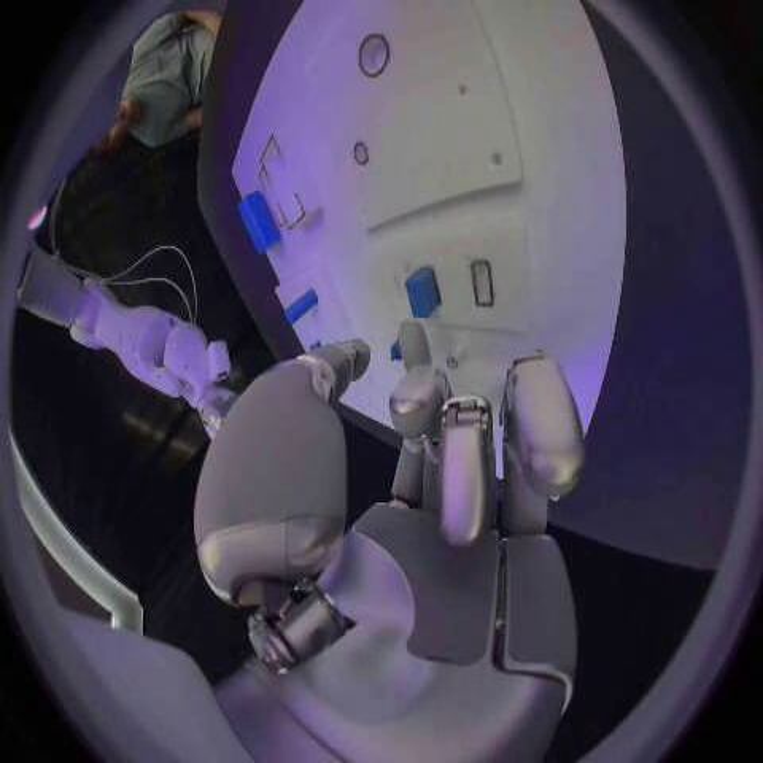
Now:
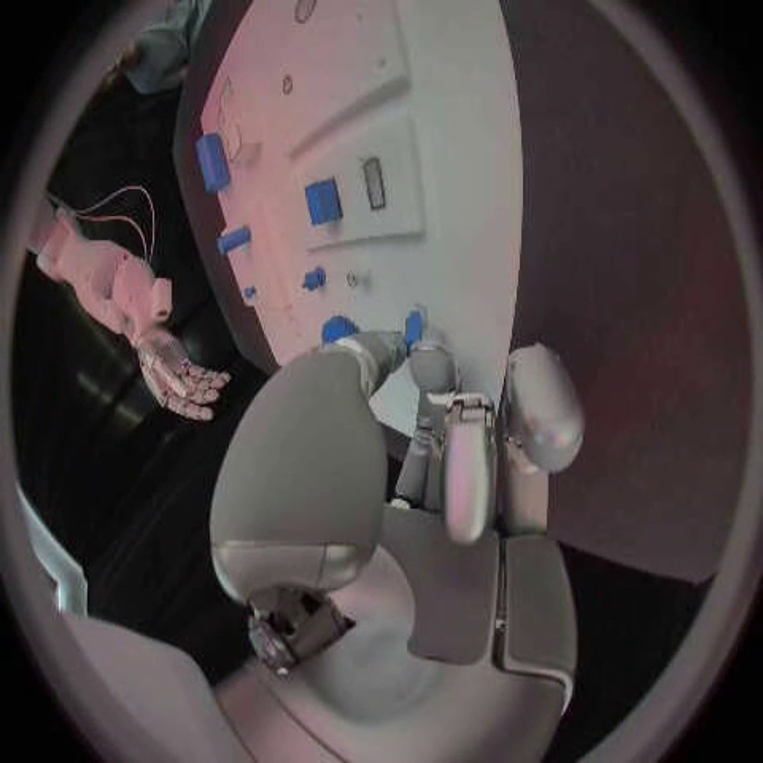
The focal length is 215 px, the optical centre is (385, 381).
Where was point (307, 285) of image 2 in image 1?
[395, 358]
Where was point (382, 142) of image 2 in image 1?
[492, 244]
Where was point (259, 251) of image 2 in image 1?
[330, 317]
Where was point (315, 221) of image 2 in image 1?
[418, 315]
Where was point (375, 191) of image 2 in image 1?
[483, 290]
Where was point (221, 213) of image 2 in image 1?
[273, 273]
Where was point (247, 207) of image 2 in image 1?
[308, 271]
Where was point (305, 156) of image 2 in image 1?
[389, 235]
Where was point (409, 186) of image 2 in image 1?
[519, 291]
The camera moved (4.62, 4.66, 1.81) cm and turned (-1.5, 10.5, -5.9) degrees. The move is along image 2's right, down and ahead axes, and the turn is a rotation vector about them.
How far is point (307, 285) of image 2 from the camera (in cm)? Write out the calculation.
In image 1: (395, 358)
Lens distortion: too large to triangulate
Depth ≈ 17.8 cm
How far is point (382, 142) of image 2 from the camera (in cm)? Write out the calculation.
In image 1: (492, 244)
Lens distortion: too large to triangulate
Depth ≈ 8.8 cm
